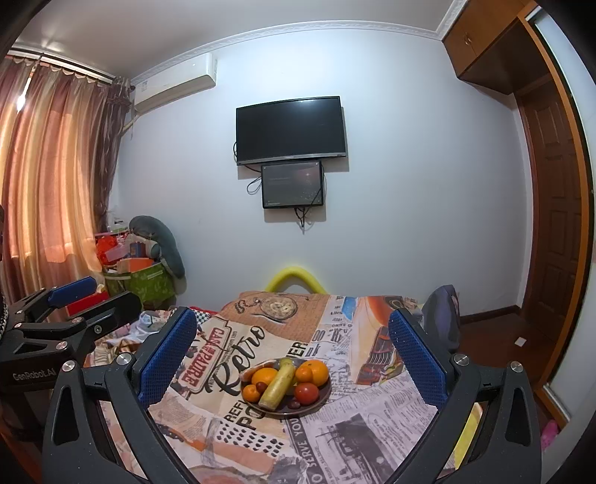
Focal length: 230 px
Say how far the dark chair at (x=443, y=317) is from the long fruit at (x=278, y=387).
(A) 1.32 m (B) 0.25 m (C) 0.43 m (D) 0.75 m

(A) 1.32 m

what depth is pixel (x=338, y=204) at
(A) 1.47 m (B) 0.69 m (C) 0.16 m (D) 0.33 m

(A) 1.47 m

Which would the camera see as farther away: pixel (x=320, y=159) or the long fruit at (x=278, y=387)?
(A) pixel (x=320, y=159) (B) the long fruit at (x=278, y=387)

(A) pixel (x=320, y=159)

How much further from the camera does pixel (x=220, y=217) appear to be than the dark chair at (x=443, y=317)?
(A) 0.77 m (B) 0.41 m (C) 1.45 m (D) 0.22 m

(B) 0.41 m

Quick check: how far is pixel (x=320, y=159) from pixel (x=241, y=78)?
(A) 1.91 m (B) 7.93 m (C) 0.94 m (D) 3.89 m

(C) 0.94 m

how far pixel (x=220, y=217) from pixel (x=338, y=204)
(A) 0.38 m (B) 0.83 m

(B) 0.83 m

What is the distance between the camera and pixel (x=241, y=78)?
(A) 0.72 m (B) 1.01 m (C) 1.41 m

(C) 1.41 m

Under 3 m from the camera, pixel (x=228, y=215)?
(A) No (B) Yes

(B) Yes

